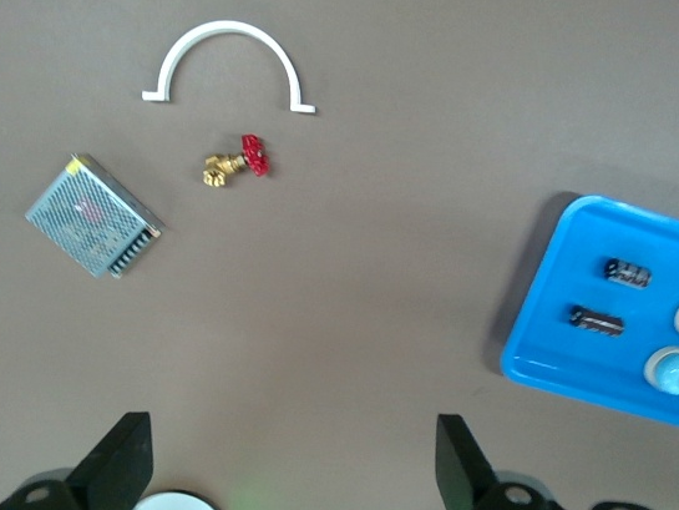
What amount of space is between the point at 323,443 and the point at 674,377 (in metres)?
0.491

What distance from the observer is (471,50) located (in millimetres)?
577

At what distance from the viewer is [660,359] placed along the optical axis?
0.676 m

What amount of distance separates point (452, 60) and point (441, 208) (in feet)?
0.585

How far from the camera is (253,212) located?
0.614m

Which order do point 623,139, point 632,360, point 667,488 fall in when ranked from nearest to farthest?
point 623,139
point 632,360
point 667,488

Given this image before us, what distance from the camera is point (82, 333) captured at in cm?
64.4

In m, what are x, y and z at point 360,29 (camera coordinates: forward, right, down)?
(0.565, 0.024, -0.264)

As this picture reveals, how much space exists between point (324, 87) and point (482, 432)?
53.0 cm

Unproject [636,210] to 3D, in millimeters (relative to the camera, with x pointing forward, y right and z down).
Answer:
(602, 364, -55)

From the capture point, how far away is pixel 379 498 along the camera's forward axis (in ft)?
2.406

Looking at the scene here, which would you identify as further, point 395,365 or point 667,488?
point 667,488

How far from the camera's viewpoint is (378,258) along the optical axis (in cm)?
63.7

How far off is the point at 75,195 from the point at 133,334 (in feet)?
0.662

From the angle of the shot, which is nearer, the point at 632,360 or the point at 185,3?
the point at 185,3

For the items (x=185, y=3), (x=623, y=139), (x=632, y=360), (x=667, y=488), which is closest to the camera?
(x=185, y=3)

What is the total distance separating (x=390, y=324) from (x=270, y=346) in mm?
166

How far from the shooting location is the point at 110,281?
0.628 metres

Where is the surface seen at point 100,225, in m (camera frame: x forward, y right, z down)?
(0.582, -0.294, -0.037)

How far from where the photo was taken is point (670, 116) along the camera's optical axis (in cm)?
60.8

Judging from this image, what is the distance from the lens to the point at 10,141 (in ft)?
1.892

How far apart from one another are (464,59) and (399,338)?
1.198 ft
